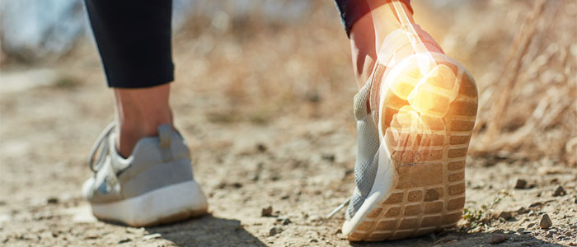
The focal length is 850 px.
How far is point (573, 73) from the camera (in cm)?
139.0
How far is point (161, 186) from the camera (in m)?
1.179
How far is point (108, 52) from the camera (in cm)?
116.2
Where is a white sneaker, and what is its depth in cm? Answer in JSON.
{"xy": [411, 144], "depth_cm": 94.4}
